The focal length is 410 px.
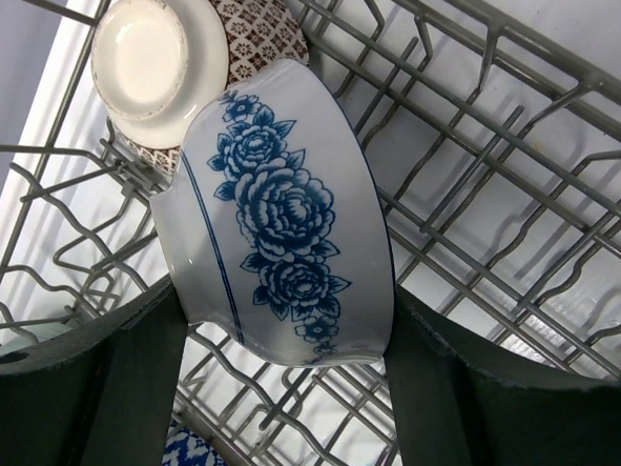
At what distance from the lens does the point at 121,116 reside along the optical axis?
186 mm

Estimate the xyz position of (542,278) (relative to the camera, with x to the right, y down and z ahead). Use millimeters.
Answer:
(114, 22, 203)

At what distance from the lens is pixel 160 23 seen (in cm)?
17.1

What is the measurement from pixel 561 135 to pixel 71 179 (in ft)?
0.97

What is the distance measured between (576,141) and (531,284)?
0.07 meters

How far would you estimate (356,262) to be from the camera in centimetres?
10.8

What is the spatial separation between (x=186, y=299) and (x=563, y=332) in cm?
18.1

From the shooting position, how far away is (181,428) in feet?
0.12

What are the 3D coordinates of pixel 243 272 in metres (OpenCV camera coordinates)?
(-0.018, 0.011, 0.109)

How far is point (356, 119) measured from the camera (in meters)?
0.22

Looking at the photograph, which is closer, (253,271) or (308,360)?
(308,360)

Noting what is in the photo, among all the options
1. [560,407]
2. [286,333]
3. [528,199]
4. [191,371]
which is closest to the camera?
[560,407]

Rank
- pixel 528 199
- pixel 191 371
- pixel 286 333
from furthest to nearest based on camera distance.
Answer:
pixel 528 199 > pixel 286 333 > pixel 191 371

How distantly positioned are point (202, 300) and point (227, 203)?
3.0 centimetres

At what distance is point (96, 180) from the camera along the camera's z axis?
0.952ft

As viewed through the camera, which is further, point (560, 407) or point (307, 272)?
point (307, 272)

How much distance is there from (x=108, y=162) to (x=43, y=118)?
0.07 metres

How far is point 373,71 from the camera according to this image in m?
0.21

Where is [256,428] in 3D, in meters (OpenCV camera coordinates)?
(-0.008, 0.030, 0.061)

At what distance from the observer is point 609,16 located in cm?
18.1

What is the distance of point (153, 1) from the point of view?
170 mm

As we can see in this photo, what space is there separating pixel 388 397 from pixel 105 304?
320mm

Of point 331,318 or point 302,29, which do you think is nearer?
point 331,318
